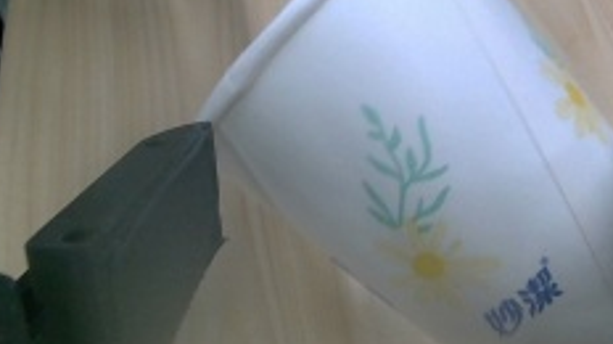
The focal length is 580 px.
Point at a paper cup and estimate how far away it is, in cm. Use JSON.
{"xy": [413, 128], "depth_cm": 8.7}
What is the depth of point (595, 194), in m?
0.094
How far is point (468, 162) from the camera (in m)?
0.088
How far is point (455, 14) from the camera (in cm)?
9.1
